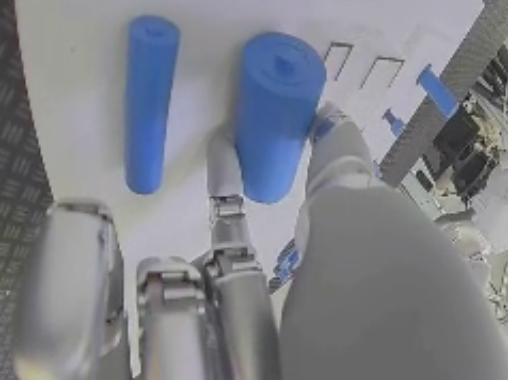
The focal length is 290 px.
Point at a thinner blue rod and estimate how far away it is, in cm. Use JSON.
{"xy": [150, 101], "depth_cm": 7.3}
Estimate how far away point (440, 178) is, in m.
1.888
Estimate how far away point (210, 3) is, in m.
0.081
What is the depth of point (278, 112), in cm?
10.1
